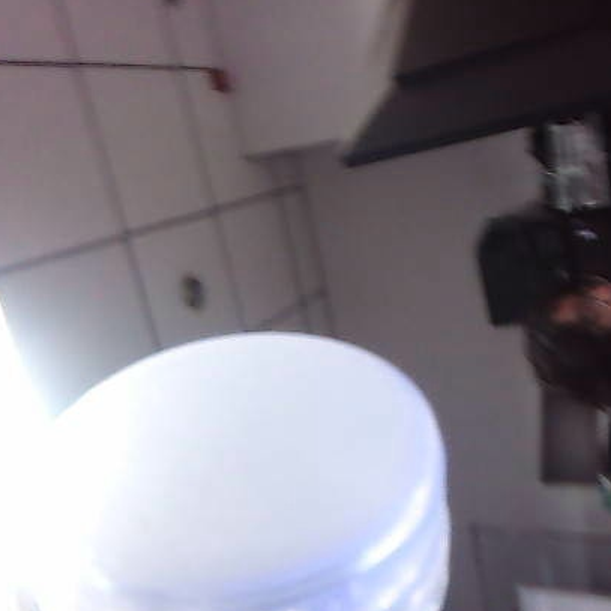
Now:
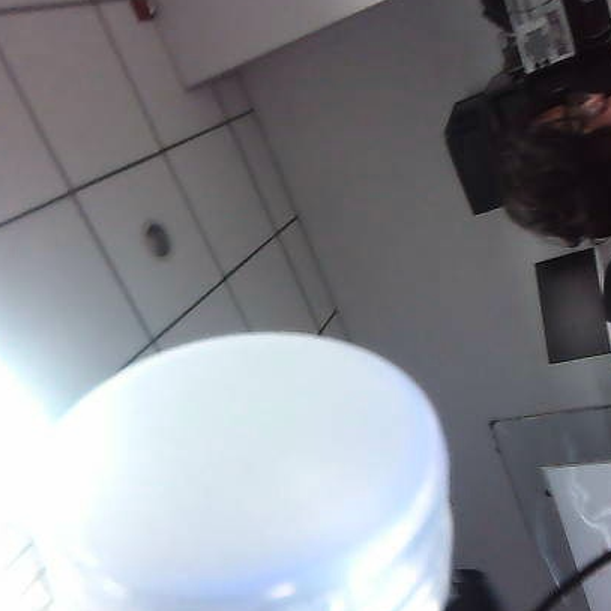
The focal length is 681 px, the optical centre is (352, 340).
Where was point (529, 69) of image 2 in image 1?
[564, 208]
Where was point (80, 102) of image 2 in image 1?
[152, 157]
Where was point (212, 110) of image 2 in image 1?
[265, 181]
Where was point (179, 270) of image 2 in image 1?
[206, 323]
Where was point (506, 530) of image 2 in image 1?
out of view
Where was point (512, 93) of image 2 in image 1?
[545, 226]
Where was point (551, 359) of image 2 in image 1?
[543, 478]
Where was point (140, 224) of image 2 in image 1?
[180, 275]
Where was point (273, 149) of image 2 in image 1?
[316, 227]
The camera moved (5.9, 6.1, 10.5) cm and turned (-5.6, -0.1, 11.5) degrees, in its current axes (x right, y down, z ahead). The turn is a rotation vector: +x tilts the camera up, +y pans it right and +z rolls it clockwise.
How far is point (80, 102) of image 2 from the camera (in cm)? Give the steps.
Match in image 1: (152, 157)
Lens distortion: small
With the camera's turn undone = (152, 157) rotated by (5.6, 0.1, -11.5) degrees = (107, 129)
Parallax in x = 107 − 80 = 27 px
Pixels from centre = 107 − 352 = -245 px
Depth = (focal length × move right − pixels from centre × move ahead) ÷ parallax = (681 × 5.9 − (-245) × 10.5) ÷ 27 = (4017.9 − (-2572.5)) ÷ 27 = 6590.4 ÷ 27 = 244.1 cm
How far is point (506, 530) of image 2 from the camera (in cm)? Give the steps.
Match in image 1: out of view, so can't triangulate
Depth ≈ 389.1 cm
